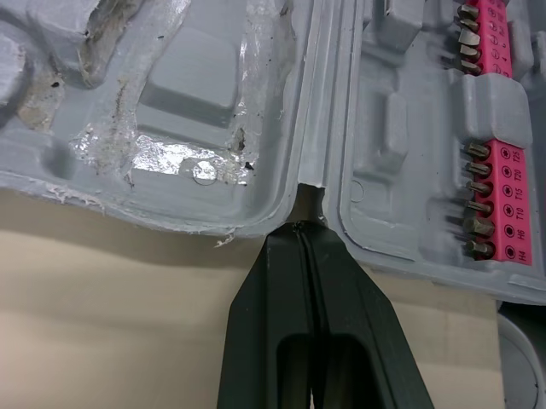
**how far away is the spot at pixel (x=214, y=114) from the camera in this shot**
The spot at pixel (x=214, y=114) has a depth from the camera of 104 mm.

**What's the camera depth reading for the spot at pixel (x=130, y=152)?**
Seen from the camera, the spot at pixel (x=130, y=152) lies at a depth of 95 mm.

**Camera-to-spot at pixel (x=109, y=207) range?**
The distance from the camera to the spot at pixel (x=109, y=207) comes out to 79 mm.

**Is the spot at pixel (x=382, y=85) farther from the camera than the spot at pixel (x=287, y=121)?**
yep

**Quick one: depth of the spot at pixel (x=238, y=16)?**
The z-distance from the camera to the spot at pixel (x=238, y=16) is 115 mm.

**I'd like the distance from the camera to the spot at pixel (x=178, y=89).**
The camera sees the spot at pixel (x=178, y=89) at a depth of 102 mm.

